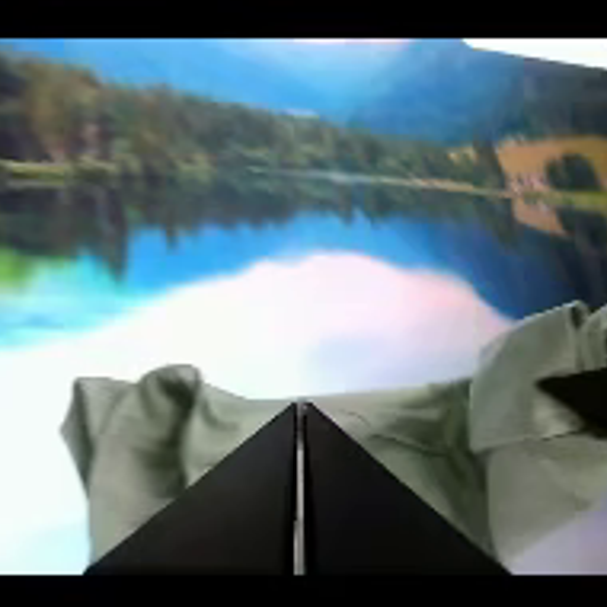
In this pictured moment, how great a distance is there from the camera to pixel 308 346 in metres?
0.68

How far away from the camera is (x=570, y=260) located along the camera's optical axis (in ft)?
2.79

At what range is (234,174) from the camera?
2.322 feet

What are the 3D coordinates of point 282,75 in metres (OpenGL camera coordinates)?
(-0.021, 0.227, -0.765)

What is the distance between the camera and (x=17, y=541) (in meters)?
0.54

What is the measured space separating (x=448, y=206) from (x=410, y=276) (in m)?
0.10

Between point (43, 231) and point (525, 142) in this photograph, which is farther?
point (525, 142)

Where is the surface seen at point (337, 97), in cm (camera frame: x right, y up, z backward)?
(3.4, 21.0, -78.7)

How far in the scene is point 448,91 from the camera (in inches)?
33.69

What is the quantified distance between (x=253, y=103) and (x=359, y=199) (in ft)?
0.45

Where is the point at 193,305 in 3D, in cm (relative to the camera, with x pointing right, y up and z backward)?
(-9.3, -0.1, -65.0)

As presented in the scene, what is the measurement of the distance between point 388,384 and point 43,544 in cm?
32.3

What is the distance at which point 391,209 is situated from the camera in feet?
2.53

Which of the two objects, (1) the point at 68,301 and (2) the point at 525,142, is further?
(2) the point at 525,142

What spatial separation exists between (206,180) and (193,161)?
0.068ft

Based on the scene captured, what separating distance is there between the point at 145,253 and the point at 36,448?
183mm

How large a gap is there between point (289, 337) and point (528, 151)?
15.42 inches

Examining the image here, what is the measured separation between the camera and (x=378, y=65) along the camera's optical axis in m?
0.82

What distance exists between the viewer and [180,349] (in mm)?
633

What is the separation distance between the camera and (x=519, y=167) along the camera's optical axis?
0.86 meters
